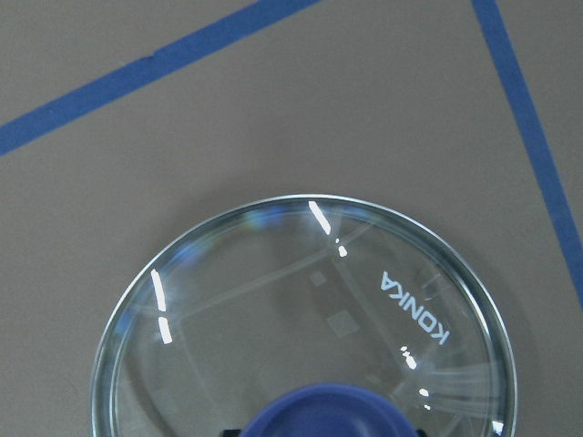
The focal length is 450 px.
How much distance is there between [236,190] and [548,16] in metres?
0.163

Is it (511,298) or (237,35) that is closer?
(237,35)

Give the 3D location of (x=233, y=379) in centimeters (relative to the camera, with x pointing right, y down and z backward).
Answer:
(-4.7, 7.9, -21.8)

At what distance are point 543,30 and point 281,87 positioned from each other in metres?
0.121

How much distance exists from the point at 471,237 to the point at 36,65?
0.695ft

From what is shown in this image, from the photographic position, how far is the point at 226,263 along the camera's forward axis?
0.210 metres

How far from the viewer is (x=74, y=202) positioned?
0.670 feet

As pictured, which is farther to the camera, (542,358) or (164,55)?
(542,358)

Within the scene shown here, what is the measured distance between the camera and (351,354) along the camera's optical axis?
21.9cm

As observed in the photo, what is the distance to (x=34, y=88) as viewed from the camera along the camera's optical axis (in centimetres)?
19.6

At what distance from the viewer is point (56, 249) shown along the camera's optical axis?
0.676 ft

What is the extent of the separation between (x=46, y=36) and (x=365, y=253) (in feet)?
0.566

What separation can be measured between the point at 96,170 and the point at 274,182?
8.1 centimetres

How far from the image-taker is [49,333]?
20.8 cm

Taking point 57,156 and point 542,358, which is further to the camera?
point 542,358

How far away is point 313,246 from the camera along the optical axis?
0.693 feet

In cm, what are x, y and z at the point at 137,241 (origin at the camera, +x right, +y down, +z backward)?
(-9.0, 1.1, -20.7)

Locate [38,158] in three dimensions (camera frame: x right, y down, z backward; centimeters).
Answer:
(-13.2, -2.7, -20.0)

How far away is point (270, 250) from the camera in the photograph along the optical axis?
0.692 feet

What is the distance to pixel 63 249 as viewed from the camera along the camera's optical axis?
0.206 meters

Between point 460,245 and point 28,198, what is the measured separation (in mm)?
202
